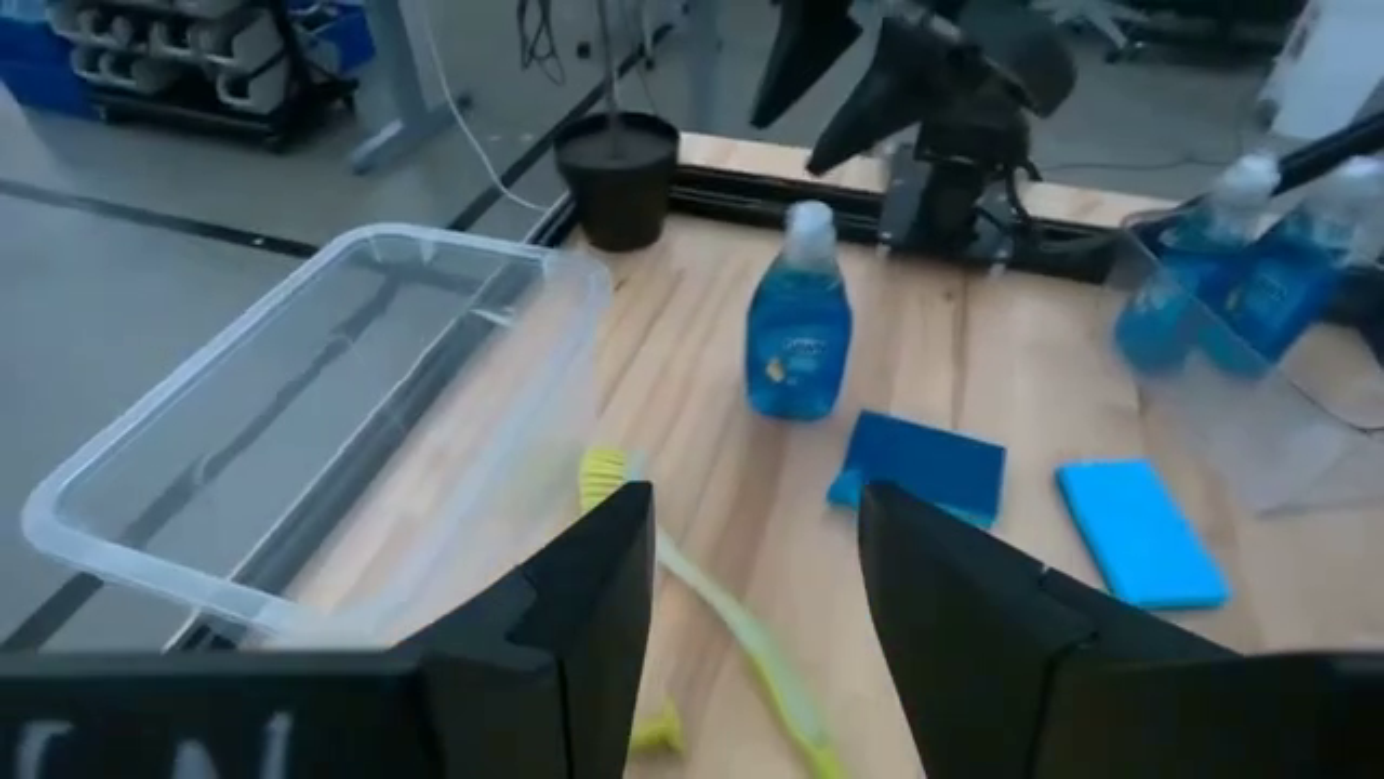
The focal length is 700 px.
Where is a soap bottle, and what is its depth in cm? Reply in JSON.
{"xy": [1313, 245], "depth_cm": 49.0}
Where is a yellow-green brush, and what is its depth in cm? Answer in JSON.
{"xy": [602, 464], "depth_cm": 46.4}
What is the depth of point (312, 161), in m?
2.63
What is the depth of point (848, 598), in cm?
42.6
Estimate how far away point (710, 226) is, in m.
0.72
